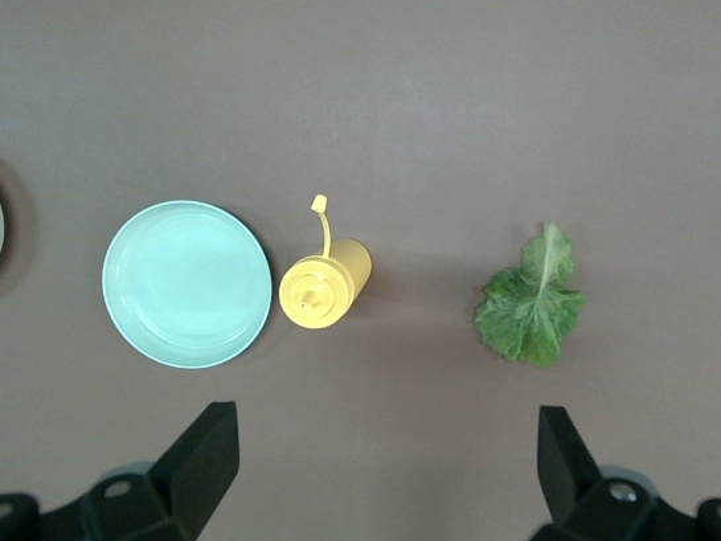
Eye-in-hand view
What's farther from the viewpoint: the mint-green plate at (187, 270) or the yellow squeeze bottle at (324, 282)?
mint-green plate

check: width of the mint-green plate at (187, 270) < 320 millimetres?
Yes.

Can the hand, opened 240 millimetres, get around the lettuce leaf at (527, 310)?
Yes.

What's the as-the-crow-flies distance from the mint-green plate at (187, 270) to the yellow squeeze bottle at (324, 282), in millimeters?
256

